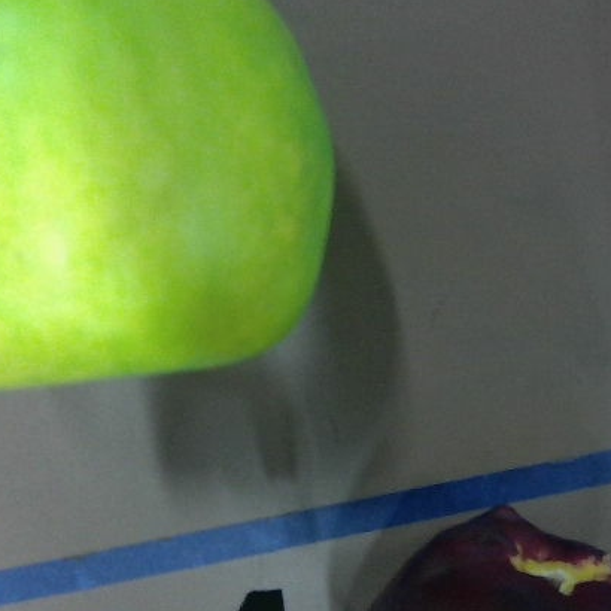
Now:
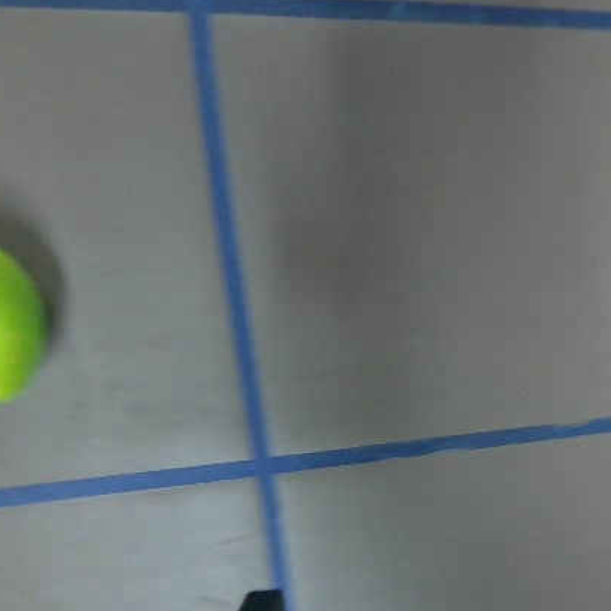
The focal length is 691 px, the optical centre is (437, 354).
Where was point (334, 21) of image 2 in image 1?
out of view
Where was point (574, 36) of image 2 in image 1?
out of view
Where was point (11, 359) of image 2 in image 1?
[297, 244]
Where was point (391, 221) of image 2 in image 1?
out of view
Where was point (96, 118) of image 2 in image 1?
out of view
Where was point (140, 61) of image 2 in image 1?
out of view
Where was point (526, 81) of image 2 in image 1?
out of view
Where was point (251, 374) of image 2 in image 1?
out of view
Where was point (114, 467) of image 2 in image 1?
[454, 468]
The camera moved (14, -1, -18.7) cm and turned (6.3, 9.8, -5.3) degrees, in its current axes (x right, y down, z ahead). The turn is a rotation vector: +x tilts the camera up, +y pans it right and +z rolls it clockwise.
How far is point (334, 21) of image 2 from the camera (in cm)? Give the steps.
Match in image 1: out of view, so can't triangulate
Depth ≈ 35.0 cm
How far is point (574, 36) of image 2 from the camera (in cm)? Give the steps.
Match in image 1: out of view, so can't triangulate
Depth ≈ 38.2 cm
